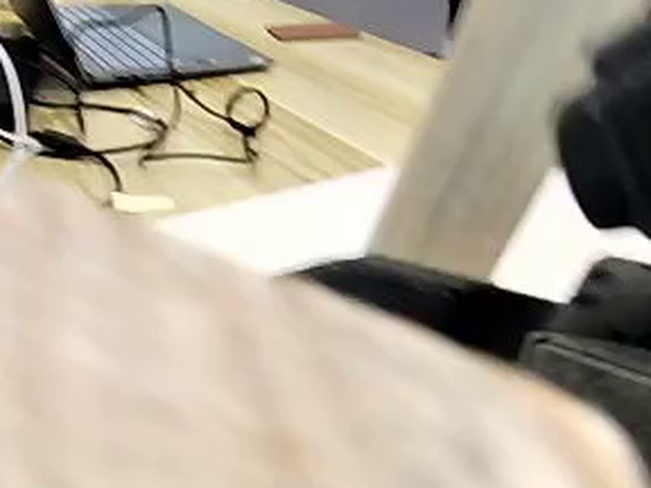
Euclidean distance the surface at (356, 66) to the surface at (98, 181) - 17.7 in.
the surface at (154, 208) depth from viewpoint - 21.3 in.
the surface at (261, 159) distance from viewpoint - 25.3 in.
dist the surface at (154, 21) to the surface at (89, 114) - 13.6 in.
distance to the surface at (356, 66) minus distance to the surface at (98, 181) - 13.8 in.
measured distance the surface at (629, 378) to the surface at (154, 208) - 19.5 in.
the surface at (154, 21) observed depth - 38.6 in.
